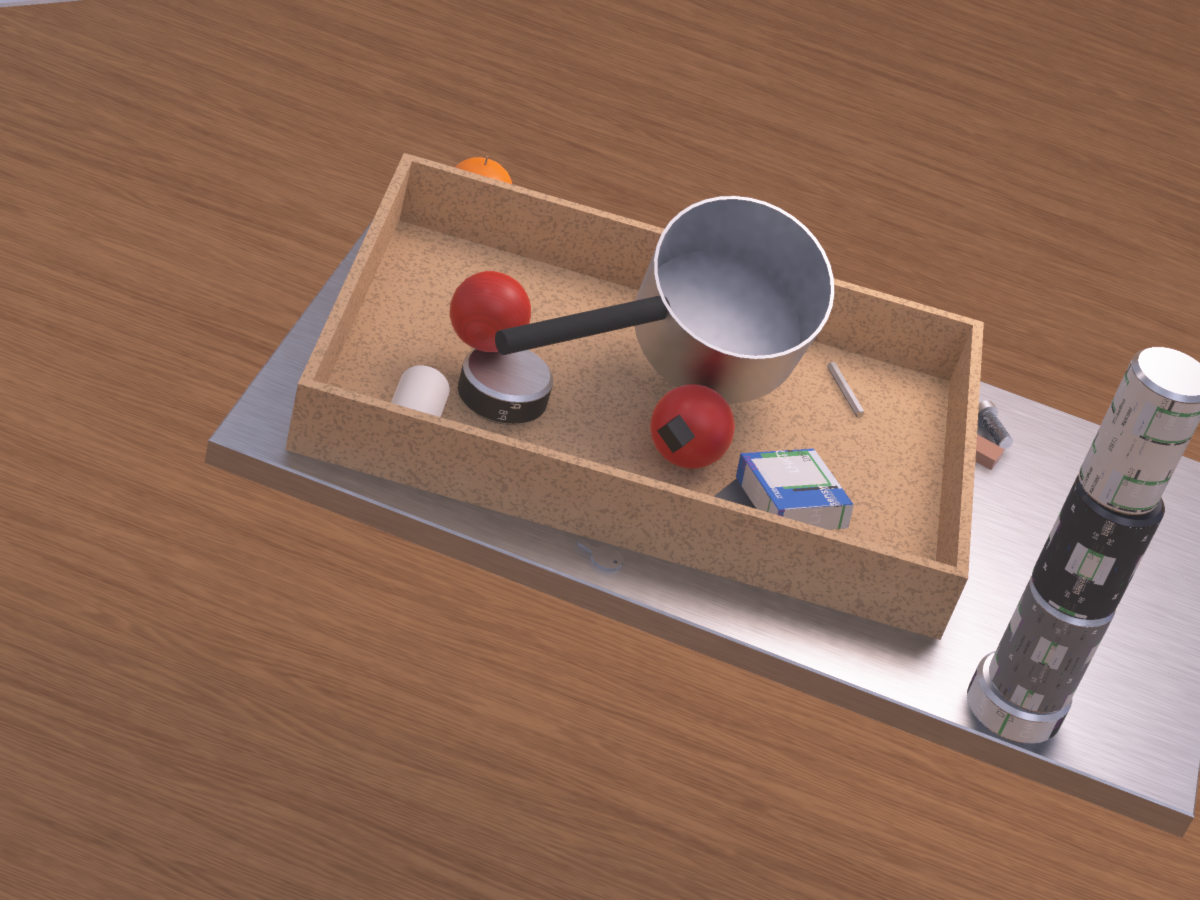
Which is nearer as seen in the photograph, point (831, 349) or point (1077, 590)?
point (1077, 590)

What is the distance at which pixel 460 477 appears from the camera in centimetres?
204.3

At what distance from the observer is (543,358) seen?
224.0 cm

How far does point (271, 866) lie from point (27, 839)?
262 mm

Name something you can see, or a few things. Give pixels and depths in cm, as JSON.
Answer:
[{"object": "can", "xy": [1044, 654], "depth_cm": 192.4}, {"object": "pot", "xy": [720, 296], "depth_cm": 223.0}]

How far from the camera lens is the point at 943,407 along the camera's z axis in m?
2.331

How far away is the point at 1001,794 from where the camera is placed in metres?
2.907

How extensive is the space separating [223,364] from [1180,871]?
141.6 centimetres

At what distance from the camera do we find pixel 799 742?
2.894 m

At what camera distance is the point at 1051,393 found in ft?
11.836

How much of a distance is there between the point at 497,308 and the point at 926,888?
1024 millimetres

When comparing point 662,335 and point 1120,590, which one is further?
point 662,335

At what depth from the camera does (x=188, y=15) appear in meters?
3.870

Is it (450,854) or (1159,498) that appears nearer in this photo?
(1159,498)

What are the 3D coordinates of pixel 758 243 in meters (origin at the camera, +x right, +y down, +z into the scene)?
(0.151, -0.196, 2.228)

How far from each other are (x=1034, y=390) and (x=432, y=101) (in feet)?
3.554

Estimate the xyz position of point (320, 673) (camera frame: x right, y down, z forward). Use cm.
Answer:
(-33.3, 26.6, 279.6)

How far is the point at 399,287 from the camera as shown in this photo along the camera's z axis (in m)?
2.274
